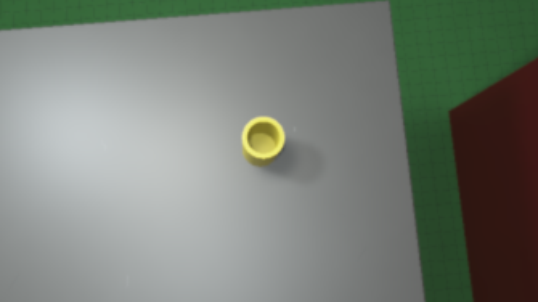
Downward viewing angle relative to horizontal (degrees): 79°
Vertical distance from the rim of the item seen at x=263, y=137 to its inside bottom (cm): 5.5 centimetres
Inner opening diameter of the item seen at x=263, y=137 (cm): 3.4 centimetres
